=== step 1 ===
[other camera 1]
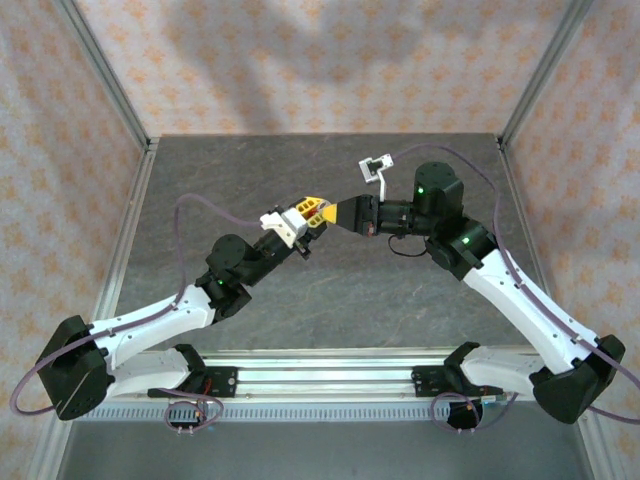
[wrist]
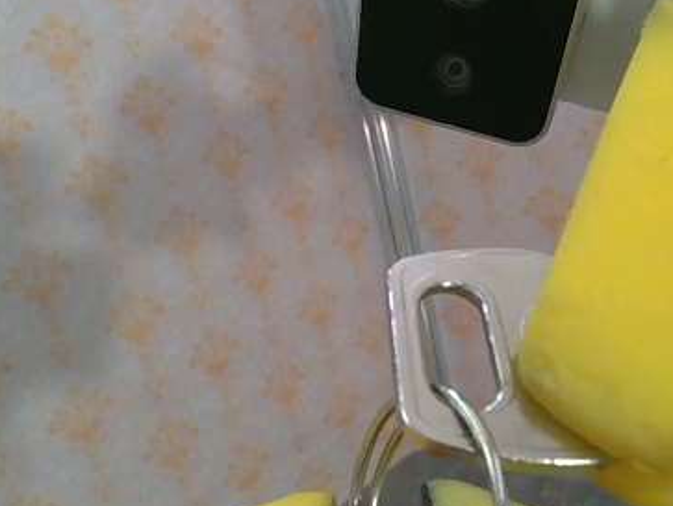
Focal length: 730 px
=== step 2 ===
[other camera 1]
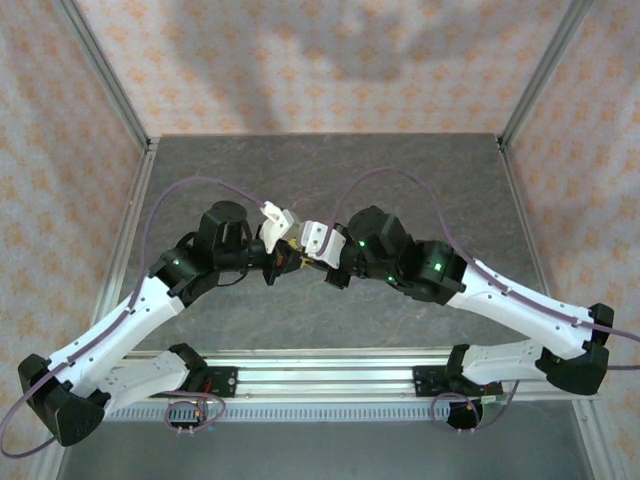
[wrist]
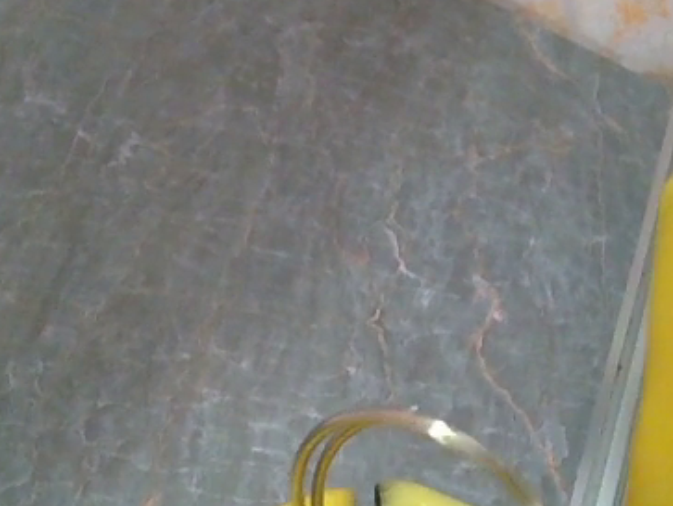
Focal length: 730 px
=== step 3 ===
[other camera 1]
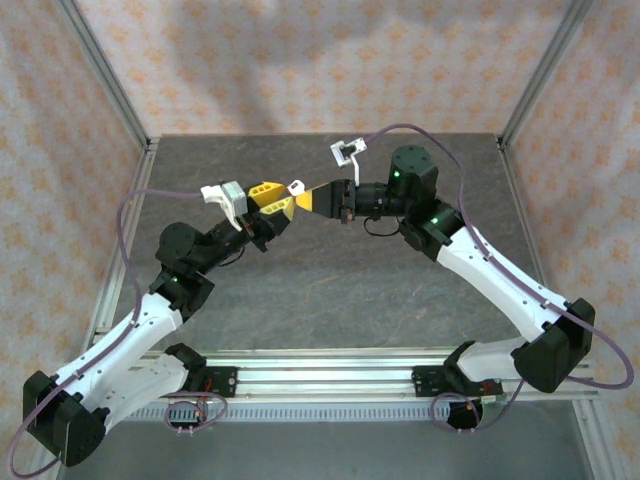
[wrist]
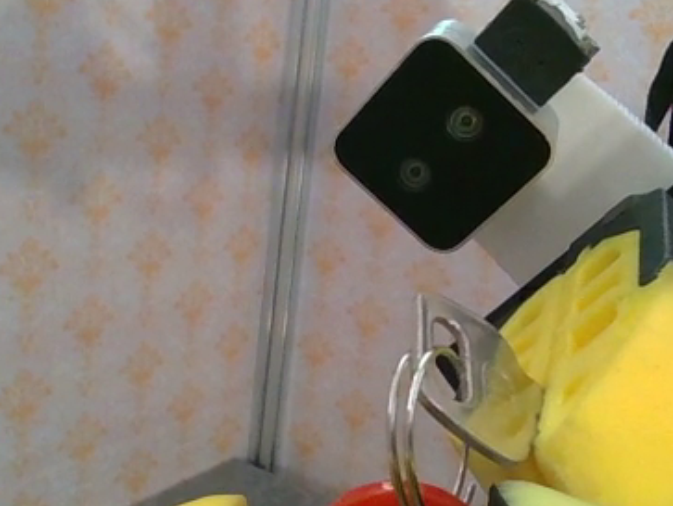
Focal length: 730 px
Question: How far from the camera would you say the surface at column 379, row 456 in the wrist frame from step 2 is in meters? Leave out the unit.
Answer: 0.380

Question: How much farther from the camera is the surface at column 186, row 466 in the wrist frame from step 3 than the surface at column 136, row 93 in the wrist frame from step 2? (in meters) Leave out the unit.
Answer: 0.396

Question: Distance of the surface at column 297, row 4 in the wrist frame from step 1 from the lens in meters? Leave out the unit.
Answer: 0.810

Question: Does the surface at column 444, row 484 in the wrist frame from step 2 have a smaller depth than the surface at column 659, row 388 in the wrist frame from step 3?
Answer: no

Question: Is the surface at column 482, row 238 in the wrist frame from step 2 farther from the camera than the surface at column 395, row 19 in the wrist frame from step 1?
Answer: yes

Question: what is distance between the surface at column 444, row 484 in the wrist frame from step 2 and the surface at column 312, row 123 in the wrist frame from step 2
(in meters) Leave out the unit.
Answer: 0.266

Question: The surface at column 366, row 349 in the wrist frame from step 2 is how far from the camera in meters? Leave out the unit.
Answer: 0.418

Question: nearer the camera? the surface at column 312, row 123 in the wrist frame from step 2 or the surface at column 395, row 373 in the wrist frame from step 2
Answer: surface at column 395, row 373 in the wrist frame from step 2

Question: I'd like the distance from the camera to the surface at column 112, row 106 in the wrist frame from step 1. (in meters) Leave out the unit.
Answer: 0.659

